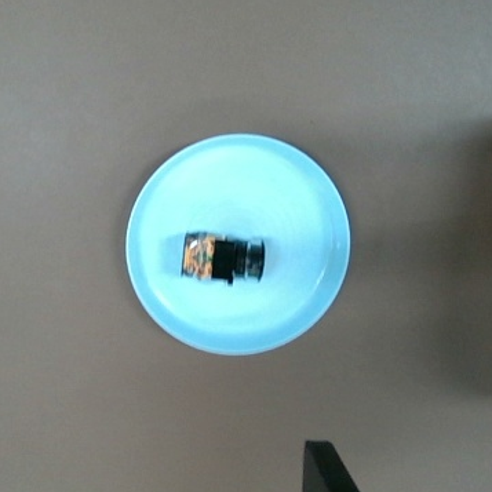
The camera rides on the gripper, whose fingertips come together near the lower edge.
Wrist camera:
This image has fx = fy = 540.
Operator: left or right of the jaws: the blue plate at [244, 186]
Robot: The answer is right.
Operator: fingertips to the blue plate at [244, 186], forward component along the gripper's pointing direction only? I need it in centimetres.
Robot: It's 29.3 cm.
